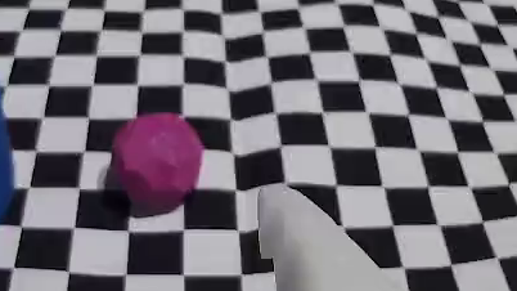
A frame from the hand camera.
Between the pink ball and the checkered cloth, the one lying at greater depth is the checkered cloth.
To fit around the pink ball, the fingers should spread 0.031 m.
